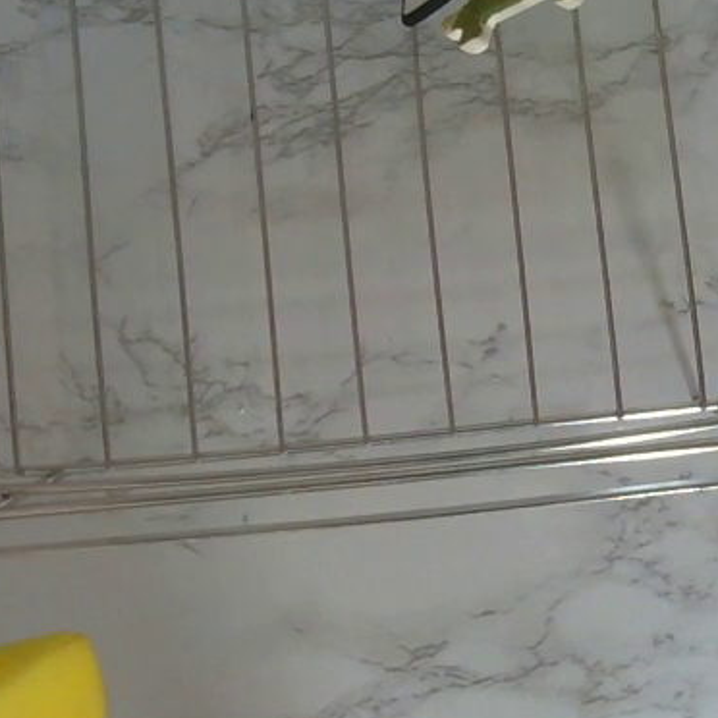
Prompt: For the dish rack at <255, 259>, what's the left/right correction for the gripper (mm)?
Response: Left by 86 mm

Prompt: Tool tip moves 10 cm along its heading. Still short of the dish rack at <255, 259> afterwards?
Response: Yes

